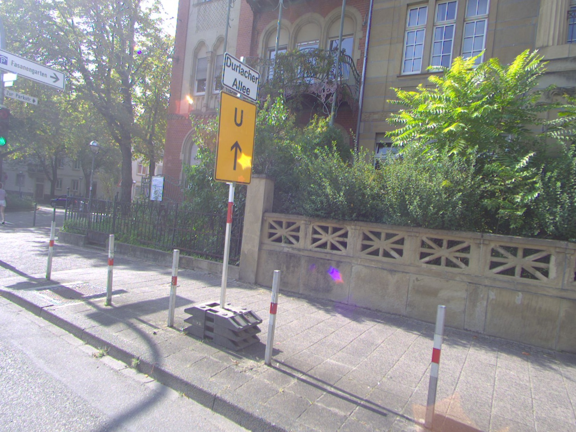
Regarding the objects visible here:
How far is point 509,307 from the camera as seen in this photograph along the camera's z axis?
4936 millimetres

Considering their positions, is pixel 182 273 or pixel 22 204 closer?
pixel 182 273

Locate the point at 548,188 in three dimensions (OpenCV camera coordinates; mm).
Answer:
(3887, -396, 5483)

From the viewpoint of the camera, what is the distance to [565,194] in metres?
5.26

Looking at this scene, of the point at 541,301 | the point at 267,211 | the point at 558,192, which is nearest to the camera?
the point at 541,301

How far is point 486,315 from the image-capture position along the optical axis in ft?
16.6

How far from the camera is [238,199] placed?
24.2 ft

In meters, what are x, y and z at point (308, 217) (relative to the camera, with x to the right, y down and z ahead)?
(0.37, 0.03, 6.36)

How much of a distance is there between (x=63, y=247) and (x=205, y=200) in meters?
4.12

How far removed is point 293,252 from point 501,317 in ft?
10.8

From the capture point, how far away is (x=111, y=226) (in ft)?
35.2

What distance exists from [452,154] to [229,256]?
454 cm

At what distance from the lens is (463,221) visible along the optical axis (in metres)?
5.73

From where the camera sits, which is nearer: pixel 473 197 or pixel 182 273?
pixel 473 197

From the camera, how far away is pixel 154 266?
25.3ft

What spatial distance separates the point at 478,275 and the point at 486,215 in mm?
1366

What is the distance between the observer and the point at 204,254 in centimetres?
768

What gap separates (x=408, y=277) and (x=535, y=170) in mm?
2314

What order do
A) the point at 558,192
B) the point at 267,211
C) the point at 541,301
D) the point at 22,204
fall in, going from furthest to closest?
the point at 22,204 → the point at 267,211 → the point at 558,192 → the point at 541,301

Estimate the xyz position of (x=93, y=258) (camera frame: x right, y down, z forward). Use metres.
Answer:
(-4.53, 0.95, 8.08)

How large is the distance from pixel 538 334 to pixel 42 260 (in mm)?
9075

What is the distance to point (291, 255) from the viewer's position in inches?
257

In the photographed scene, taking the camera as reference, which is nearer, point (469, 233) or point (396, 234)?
point (469, 233)
